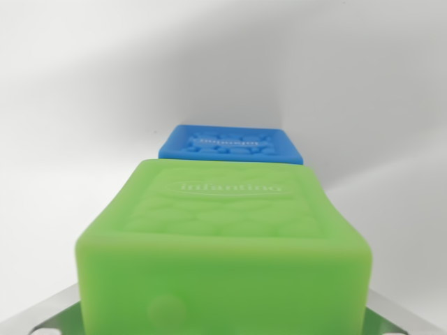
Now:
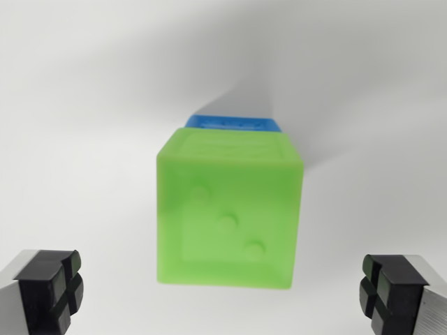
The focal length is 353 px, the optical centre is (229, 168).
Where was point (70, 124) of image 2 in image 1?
[22, 138]
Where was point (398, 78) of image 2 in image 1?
out of view
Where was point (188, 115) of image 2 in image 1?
[173, 125]
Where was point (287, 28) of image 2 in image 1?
[302, 10]
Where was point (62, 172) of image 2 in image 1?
[14, 198]
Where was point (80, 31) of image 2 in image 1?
[29, 17]
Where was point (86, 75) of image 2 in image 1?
[39, 74]
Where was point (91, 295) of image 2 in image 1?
out of view
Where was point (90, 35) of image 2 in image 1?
[42, 23]
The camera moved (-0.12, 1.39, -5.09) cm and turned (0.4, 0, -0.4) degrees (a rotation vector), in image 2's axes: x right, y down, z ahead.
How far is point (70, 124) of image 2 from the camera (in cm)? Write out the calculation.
Same point in image 1: (22, 138)
Lens distortion: small
With the camera's turn undone = (22, 138) rotated by (-0.4, 0, 0.4) degrees = (22, 139)
Shift in x = 22 − 70 = -48 px
Pixels from centre = 22 − 229 = -207 px
Depth = (focal length × move right − pixels from centre × move ahead) ÷ shift = (353 × (-0.12) − (-207) × (-5.09)) ÷ (-48) = (-42.36 − 1053.63) ÷ (-48) = -1095.99 ÷ (-48) = 22.8 cm
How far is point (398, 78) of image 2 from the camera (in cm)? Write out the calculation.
Same point in image 1: out of view, so can't triangulate
Estimated depth ≈ 21.7 cm
